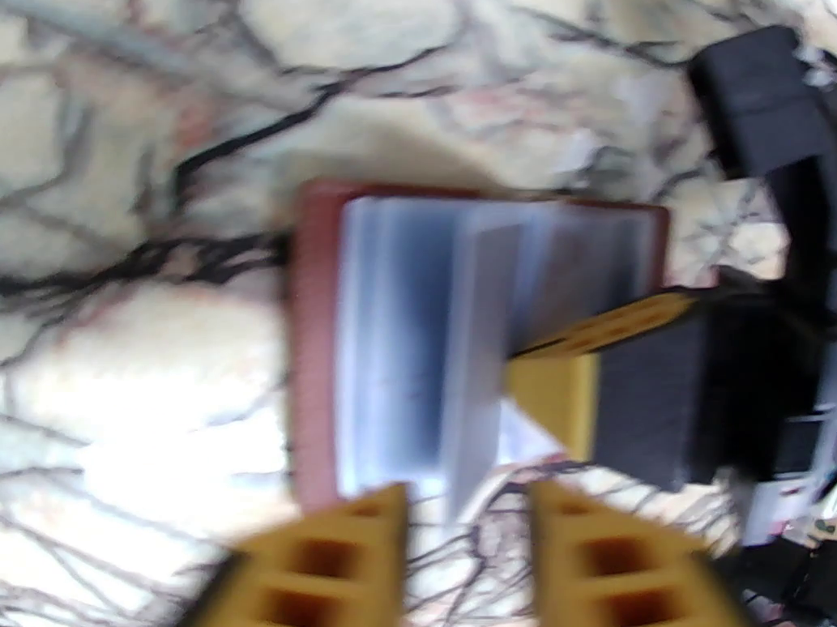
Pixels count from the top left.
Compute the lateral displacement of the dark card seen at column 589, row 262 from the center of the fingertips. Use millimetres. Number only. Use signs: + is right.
+53
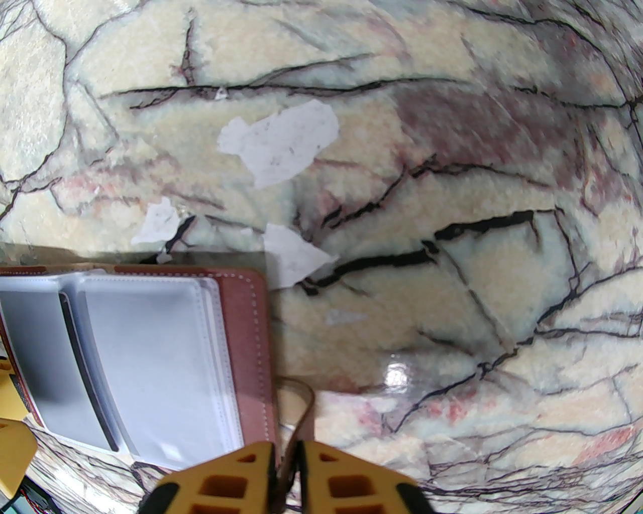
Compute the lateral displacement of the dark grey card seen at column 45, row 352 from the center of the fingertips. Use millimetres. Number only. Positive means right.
-114
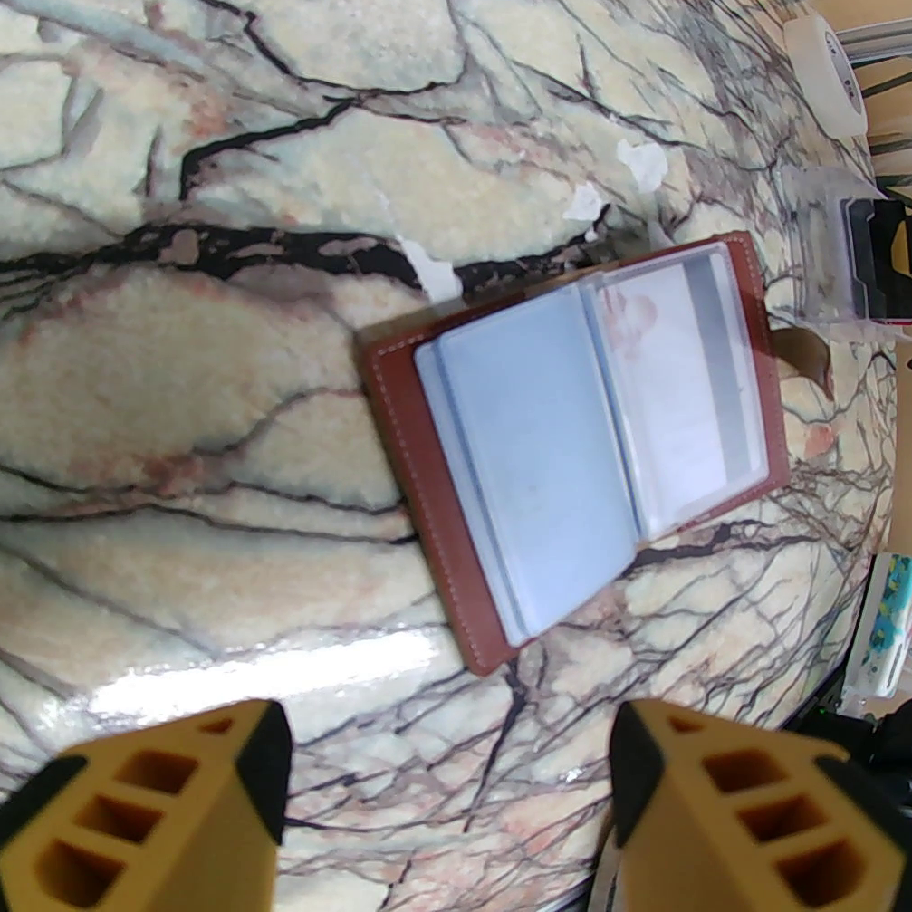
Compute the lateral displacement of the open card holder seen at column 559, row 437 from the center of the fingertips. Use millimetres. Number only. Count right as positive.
+41
